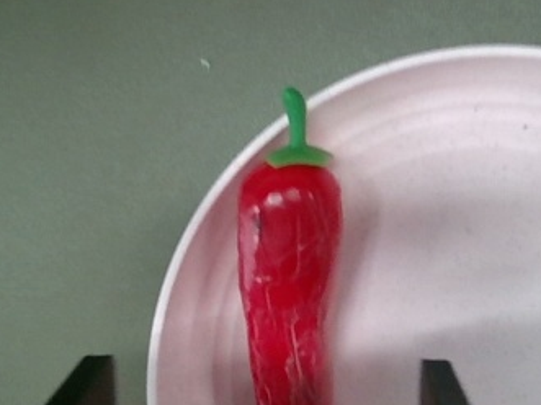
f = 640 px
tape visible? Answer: nope
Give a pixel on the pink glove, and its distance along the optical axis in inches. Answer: not in this picture
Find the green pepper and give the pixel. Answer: not in this picture
